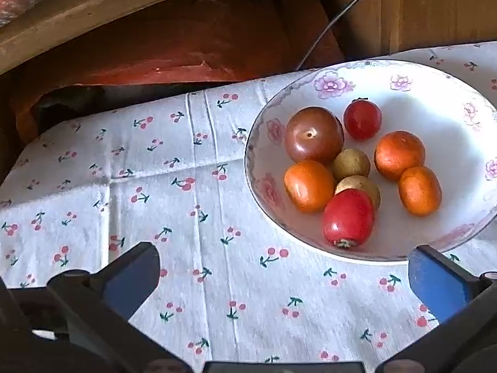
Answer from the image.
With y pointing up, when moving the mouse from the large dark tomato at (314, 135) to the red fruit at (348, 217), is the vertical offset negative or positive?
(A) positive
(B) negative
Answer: B
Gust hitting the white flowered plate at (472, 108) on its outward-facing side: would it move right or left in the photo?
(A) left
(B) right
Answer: A
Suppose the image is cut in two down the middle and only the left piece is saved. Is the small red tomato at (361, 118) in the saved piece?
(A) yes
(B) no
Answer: B
